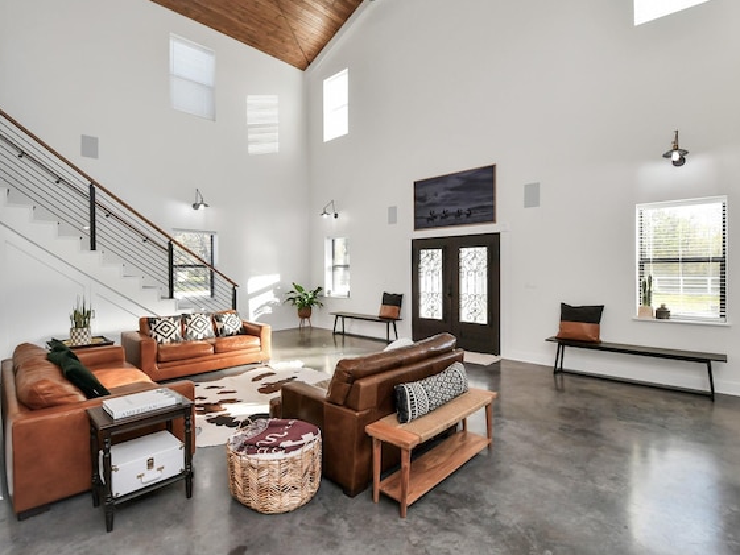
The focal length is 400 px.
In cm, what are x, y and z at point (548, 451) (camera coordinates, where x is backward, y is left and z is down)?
(-307, -141, 138)

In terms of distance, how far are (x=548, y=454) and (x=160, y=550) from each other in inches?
104

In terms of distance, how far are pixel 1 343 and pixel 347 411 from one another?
517 cm

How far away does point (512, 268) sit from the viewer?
6.19 m

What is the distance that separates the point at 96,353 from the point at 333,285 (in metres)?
5.66

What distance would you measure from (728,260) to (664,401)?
178cm

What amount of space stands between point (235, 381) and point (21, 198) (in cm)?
449

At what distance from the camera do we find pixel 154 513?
2367 mm

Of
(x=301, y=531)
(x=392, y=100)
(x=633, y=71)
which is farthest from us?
(x=392, y=100)

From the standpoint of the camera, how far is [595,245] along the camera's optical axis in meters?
5.30

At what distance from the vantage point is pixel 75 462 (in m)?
2.47

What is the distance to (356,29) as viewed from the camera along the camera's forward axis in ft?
28.2

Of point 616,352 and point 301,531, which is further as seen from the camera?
point 616,352

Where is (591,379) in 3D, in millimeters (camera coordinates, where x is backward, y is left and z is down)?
(-5098, -2929, 1341)

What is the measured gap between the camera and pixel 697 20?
448 centimetres

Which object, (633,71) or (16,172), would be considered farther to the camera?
(16,172)

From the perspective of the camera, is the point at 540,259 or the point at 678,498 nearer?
the point at 678,498

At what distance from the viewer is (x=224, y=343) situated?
5.69m

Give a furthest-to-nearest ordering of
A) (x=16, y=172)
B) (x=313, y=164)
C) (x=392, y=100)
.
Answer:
(x=313, y=164), (x=392, y=100), (x=16, y=172)

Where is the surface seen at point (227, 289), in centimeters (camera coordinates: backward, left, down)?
(-826, 292, 25)

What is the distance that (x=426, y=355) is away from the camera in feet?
9.84

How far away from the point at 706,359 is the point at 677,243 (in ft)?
4.75

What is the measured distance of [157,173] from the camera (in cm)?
742
